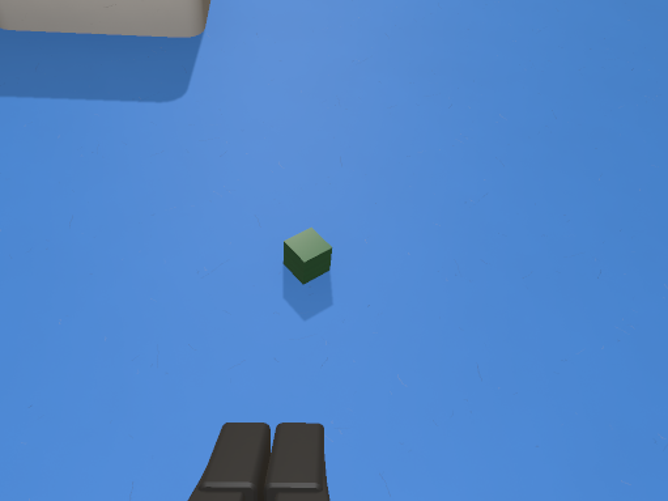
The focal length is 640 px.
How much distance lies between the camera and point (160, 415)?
280 mm

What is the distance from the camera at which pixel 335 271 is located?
1.135 ft

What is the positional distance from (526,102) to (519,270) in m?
0.169

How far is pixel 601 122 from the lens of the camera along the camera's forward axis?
461mm

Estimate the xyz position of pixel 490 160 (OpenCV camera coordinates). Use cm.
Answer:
(10.3, -5.9, 42.2)

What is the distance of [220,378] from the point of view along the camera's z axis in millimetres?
295

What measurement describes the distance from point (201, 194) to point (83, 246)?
7.5 centimetres

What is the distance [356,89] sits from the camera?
467 mm

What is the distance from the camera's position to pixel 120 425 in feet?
0.904

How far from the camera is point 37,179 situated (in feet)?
1.240

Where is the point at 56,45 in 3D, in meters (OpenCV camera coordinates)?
(-0.209, -0.155, 0.479)

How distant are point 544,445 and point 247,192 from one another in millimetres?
215

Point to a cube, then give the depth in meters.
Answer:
(307, 255), 0.328 meters

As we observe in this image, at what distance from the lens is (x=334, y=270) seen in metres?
0.347

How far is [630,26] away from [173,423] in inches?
20.14
